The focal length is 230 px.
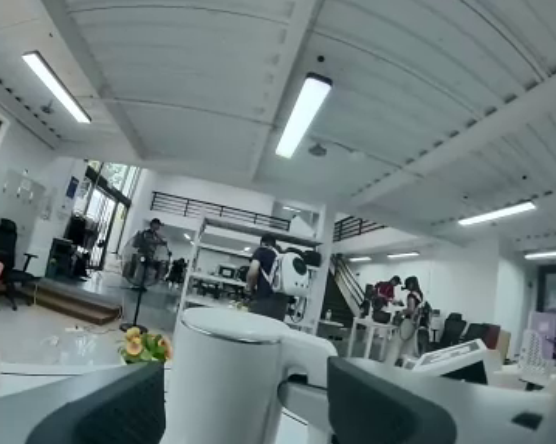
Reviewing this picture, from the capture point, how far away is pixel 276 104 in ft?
6.935

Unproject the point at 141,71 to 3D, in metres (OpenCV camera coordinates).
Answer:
(-1.319, -1.577, 1.959)

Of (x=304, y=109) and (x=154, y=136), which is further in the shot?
(x=154, y=136)

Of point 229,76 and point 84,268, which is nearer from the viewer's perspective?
point 229,76

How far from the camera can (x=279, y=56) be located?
5.814 feet

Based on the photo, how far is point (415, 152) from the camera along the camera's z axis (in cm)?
263.3

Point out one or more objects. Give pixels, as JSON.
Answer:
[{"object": "kettle", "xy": [222, 407]}]

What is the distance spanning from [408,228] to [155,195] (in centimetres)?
506.4

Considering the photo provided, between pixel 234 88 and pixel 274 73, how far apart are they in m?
0.467

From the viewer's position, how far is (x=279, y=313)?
2.021m

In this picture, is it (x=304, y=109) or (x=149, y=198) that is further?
(x=149, y=198)

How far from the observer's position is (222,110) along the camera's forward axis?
2.518m

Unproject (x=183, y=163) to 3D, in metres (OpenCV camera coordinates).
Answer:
(-1.541, -1.009, 3.666)

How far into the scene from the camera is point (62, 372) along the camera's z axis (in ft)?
1.078

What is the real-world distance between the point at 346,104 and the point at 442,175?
1.747 m

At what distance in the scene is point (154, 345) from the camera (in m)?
0.395

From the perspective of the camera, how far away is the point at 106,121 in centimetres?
275.9

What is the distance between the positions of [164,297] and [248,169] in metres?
2.812
